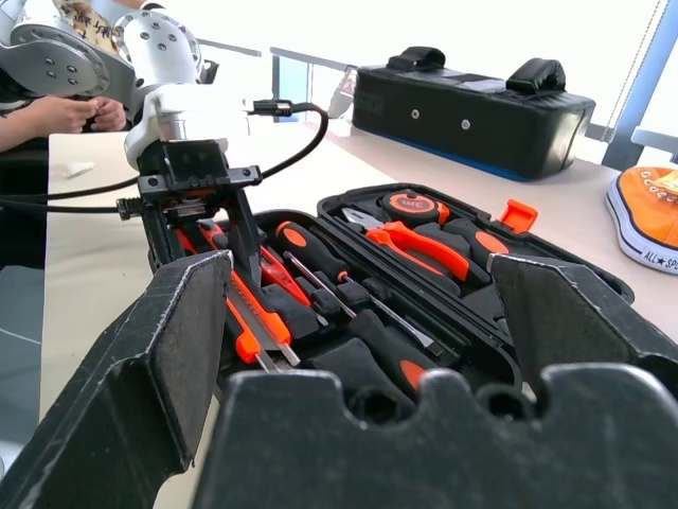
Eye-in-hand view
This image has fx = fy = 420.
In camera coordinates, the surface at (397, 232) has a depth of 0.358m.
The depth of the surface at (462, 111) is 0.611m.
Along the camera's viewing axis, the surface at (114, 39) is 0.274m out.
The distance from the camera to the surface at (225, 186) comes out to 0.262m.
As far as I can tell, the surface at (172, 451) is 0.068m from the camera.
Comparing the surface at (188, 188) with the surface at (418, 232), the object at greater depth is the surface at (418, 232).
